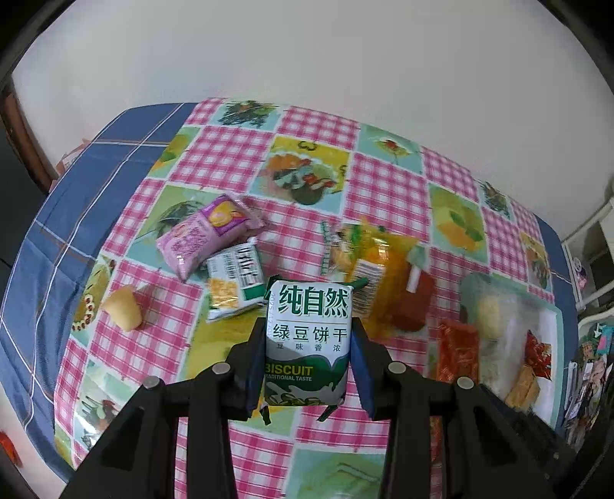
**If this photo were rotated a quarter turn anticlockwise, which part would the small yellow cake at (122, 311) end up in, bottom or top?**
Bottom.

**If the small yellow cake at (122, 311) were moved halfway toward the white-and-green packet at (234, 284), would it then be right of the white-and-green packet at (234, 284) in the camera's view?**
No.

**Numbering them 1 and 2 from the left in this photo, which gets number 1, the green-and-white biscuit packet at (307, 338) or the pink packet at (200, 238)?**
The pink packet.

**After a horizontal flip of the picture, which one should I tell a viewer is the leftmost, the pink packet at (200, 238) or the green-and-white biscuit packet at (307, 338)?**
The green-and-white biscuit packet.

